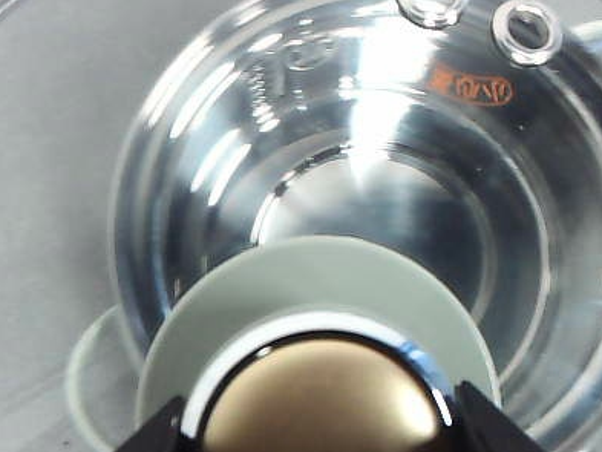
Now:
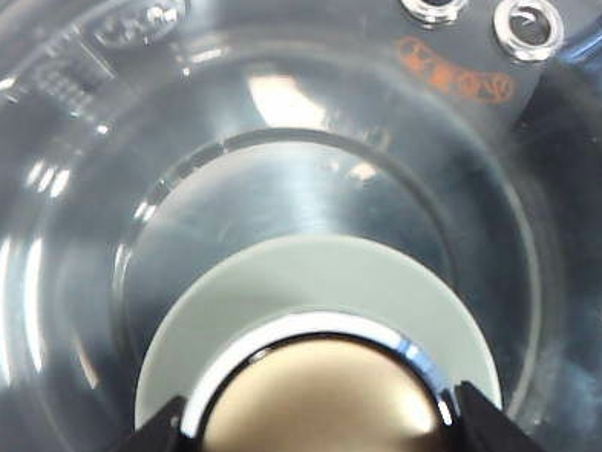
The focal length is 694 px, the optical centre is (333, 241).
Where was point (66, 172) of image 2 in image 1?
[251, 142]
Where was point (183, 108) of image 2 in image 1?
[322, 115]
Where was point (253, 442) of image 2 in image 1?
moved
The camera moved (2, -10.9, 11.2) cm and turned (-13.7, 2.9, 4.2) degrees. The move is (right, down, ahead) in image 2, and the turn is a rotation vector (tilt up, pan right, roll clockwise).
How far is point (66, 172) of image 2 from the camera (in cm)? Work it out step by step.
Same point in image 1: (251, 142)
Lens distortion: small
Without the rotation = (251, 142) rotated by (13.7, -2.9, -4.2) degrees = (194, -30)
Disparity in y = -30 − 172 = -202 px
Pixels from centre = -30 − 241 = -271 px
Depth = (focal length × move down − pixels from centre × move ahead) / disparity = (694 × (-10.9) − (-271) × 11.2) / (-202) = (-7564.6 − (-3035.2)) / (-202) = -4529.4 / (-202) = 22.4 cm
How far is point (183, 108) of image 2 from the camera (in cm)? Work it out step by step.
Same point in image 1: (322, 115)
Lens distortion: small
Without the rotation = (322, 115) rotated by (13.7, -2.9, -4.2) degrees = (268, -66)
Disparity in y = -66 − 108 = -174 px
Pixels from centre = -66 − 241 = -307 px
Depth = (focal length × move down − pixels from centre × move ahead) / disparity = (694 × (-10.9) − (-307) × 11.2) / (-174) = (-7564.6 − (-3438.4)) / (-174) = -4126.2 / (-174) = 23.7 cm
